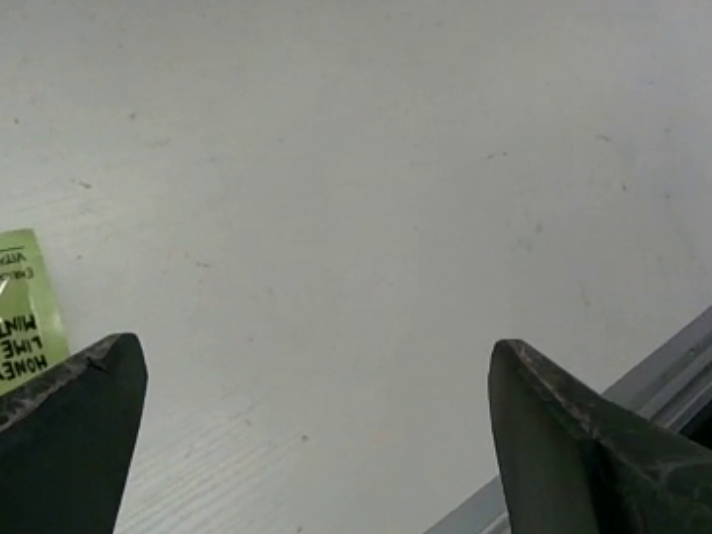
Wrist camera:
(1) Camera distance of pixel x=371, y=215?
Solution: 381 millimetres
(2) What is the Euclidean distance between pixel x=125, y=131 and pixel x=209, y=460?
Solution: 138 millimetres
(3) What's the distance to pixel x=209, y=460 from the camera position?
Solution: 305 millimetres
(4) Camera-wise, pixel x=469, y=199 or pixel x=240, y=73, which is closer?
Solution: Pixel x=240, y=73
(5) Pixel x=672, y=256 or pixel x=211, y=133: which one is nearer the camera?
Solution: Pixel x=211, y=133
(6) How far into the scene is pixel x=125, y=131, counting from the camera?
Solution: 311 millimetres
